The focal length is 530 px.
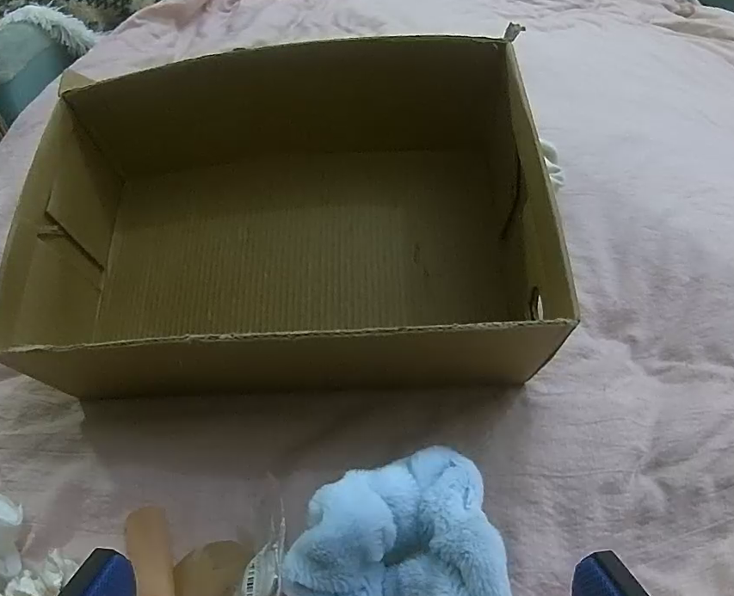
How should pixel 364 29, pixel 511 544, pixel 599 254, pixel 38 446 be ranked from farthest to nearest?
1. pixel 364 29
2. pixel 599 254
3. pixel 38 446
4. pixel 511 544

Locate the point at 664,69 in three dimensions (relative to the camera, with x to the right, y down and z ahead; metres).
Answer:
(0.457, -0.384, 0.684)

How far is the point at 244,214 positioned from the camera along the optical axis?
1.180 feet

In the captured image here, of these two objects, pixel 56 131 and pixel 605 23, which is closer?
pixel 56 131

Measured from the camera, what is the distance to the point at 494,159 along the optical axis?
0.336 m

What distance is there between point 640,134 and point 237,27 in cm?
72.8

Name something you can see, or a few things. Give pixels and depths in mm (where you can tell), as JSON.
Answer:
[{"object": "fluffy blue scrunchie", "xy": [404, 554], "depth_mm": 178}, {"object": "clear plastic wrapper", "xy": [262, 570]}, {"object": "open cardboard box", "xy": [274, 360], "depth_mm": 238}, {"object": "brown scrap", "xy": [211, 580], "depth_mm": 204}, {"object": "white scrunchie", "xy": [33, 588], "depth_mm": 197}, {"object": "tan cardboard tube", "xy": [151, 554], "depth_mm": 218}]

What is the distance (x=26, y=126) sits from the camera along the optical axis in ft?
1.666

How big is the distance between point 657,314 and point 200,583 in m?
0.322

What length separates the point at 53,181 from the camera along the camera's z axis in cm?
28.7

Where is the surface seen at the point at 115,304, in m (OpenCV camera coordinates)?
(-0.172, -0.001, 0.336)

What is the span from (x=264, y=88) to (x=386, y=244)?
129 millimetres

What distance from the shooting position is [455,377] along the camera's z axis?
0.273 meters

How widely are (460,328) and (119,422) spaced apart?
20.4cm

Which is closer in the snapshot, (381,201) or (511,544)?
(511,544)

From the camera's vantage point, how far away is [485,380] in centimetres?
28.0

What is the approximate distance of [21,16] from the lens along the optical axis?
0.554 m

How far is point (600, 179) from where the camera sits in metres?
0.429
